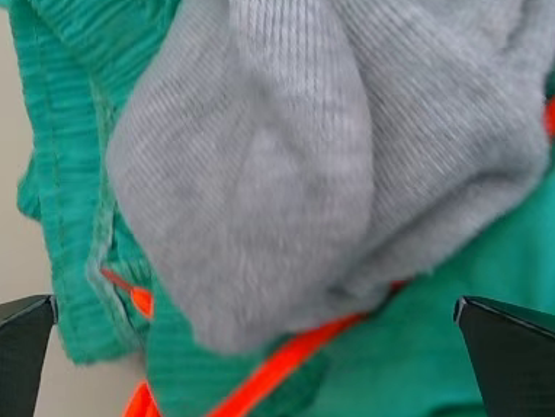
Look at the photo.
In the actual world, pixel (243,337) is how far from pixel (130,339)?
85 millimetres
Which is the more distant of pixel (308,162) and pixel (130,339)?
pixel (130,339)
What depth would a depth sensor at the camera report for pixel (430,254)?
106 millimetres
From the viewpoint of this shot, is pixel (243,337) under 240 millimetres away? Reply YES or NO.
YES
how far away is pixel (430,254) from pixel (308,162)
35 millimetres
